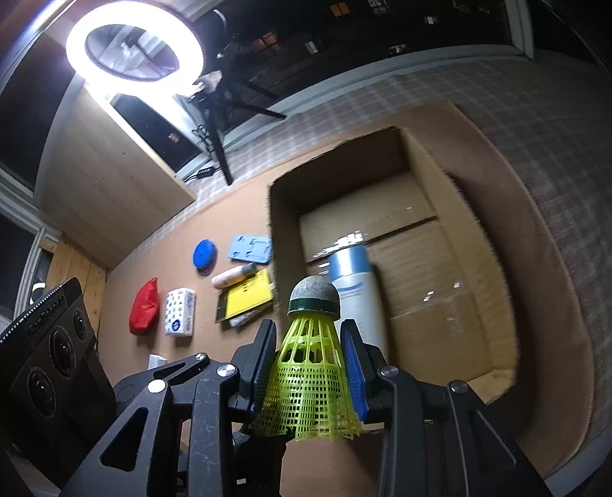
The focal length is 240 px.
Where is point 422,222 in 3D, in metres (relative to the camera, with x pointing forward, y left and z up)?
(0.221, -0.119, 0.044)

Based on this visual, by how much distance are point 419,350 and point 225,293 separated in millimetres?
257

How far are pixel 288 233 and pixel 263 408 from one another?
203 millimetres

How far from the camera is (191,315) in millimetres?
333

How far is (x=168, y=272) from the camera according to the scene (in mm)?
430

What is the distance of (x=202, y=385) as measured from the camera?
0.222ft

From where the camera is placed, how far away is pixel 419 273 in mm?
206

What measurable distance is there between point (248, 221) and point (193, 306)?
0.531 ft

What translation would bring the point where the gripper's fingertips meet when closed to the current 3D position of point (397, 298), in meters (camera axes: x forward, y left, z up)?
(0.079, -0.083, 0.005)

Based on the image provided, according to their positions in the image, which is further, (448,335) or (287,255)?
(287,255)

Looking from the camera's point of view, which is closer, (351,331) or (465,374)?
(351,331)

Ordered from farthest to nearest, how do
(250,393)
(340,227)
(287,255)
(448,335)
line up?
(340,227) > (287,255) > (448,335) > (250,393)

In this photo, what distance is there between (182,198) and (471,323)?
1.862 feet

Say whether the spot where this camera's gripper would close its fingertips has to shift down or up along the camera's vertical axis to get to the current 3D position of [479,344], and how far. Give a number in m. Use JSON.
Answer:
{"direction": "down", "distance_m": 0.032}

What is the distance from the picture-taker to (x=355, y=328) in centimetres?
10.9

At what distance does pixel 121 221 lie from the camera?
1.652 feet

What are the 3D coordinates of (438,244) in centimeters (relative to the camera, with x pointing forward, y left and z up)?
(20.7, -12.9, 2.1)

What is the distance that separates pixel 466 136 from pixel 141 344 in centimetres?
69.3

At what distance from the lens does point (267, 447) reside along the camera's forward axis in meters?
0.073

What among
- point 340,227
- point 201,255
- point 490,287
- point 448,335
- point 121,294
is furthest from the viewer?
point 121,294

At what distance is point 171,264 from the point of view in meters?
0.433

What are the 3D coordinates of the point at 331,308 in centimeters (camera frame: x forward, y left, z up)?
(11.2, -1.2, -2.1)

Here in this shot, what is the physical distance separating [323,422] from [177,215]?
56.8cm

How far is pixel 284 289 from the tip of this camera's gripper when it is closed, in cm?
8.6

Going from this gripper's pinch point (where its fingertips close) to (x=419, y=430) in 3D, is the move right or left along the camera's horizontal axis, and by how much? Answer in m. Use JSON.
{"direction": "right", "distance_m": 0.030}

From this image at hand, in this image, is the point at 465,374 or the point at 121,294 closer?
the point at 465,374

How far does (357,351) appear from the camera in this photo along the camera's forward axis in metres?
0.092
